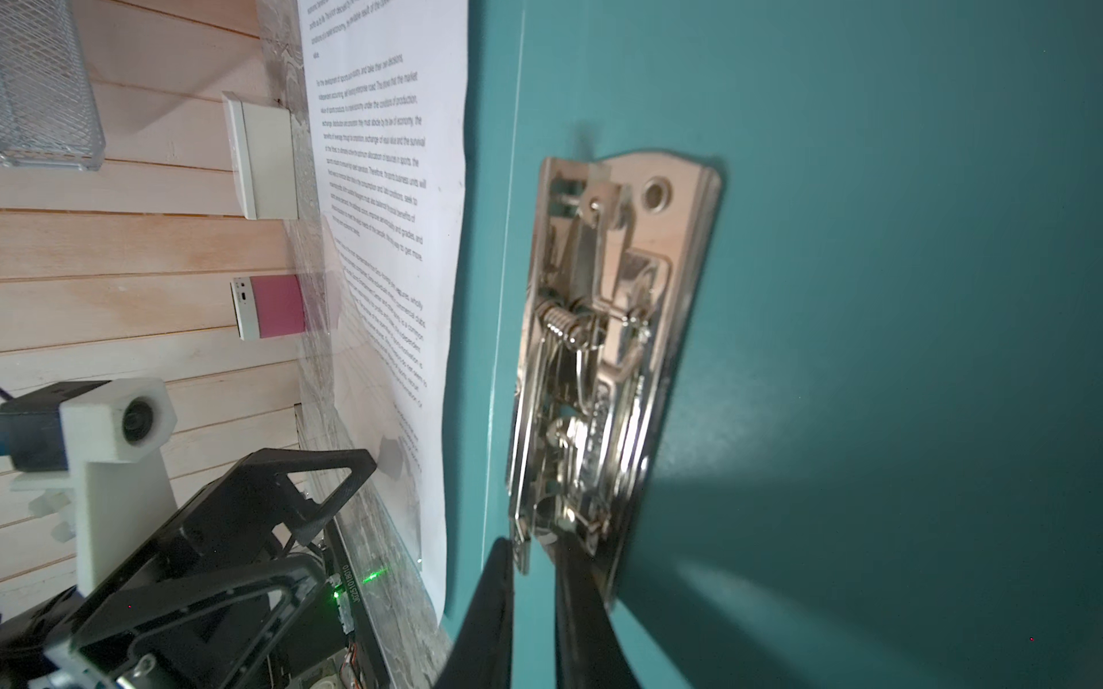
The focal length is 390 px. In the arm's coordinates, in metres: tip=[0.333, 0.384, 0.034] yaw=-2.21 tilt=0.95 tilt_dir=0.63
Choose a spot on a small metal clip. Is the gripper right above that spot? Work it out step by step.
Small metal clip: pixel (622, 225)
Spot straight below the gripper: (540, 546)
Error right in the picture ≈ 0.017 m
Error up in the picture ≈ 0.073 m
Picture right, in the arm's axes = (cos(yaw), sin(yaw)) = (cos(-2.21), sin(-2.21)) = (-0.597, -0.803)
Picture up, in the arm's axes = (-sin(yaw), cos(yaw)) = (0.803, -0.597)
Move = error right × picture right + error up × picture up = 0.017 × (-0.597, -0.803) + 0.073 × (0.803, -0.597) = (0.048, -0.057) m
Target = tip + move = (0.333, 0.384) + (0.048, -0.057) = (0.381, 0.327) m
Distance to move = √(0.048² + (-0.057)²) = 0.075 m
Lined up (within 0.02 m)? 0.075 ≥ 0.02, so no
